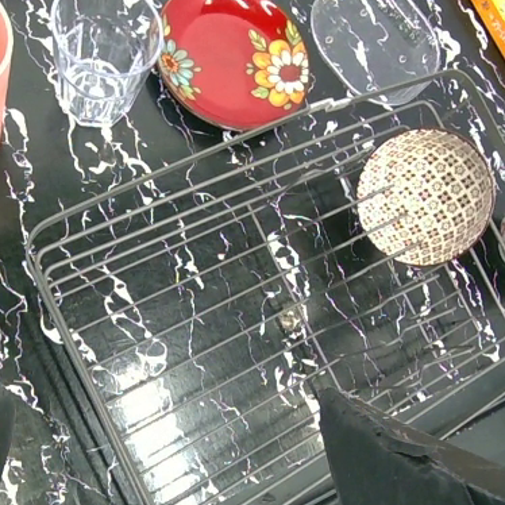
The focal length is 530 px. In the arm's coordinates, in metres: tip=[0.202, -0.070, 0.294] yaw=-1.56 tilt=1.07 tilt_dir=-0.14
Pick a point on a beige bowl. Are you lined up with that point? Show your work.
Beige bowl: at (435, 205)
Going straight down, the gripper lands at: (76, 413)
Offset right in the image: about 0.281 m
Offset up in the image: about 0.173 m
Image right, in the arm's axes = (cos(yaw), sin(yaw)) = (cos(-1.56), sin(-1.56)) = (0.011, -1.000)
Image up, in the arm's axes = (-sin(yaw), cos(yaw)) = (1.000, 0.011)
Move = offset right * image right + offset up * image up = 0.281 * (0.011, -1.000) + 0.173 * (1.000, 0.011) = (0.176, -0.279) m
New position = tip + move = (0.202, -0.070) + (0.176, -0.279) = (0.378, -0.349) m
Length of the move = sqrt(0.176^2 + (-0.279)^2) = 0.330 m
Lined up (within 0.02 m)? 0.330 >= 0.02, so no
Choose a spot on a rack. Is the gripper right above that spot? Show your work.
Rack: at (219, 289)
Going straight down, the gripper lands at: (76, 413)
Offset right in the image: about 0.121 m
Offset up in the image: about 0.111 m
Image right, in the arm's axes = (cos(yaw), sin(yaw)) = (cos(-1.56), sin(-1.56)) = (0.011, -1.000)
Image up, in the arm's axes = (-sin(yaw), cos(yaw)) = (1.000, 0.011)
Move = offset right * image right + offset up * image up = 0.121 * (0.011, -1.000) + 0.111 * (1.000, 0.011) = (0.112, -0.120) m
New position = tip + move = (0.202, -0.070) + (0.112, -0.120) = (0.314, -0.190) m
Length of the move = sqrt(0.112^2 + (-0.120)^2) = 0.164 m
Lined up (within 0.02 m)? 0.164 >= 0.02, so no
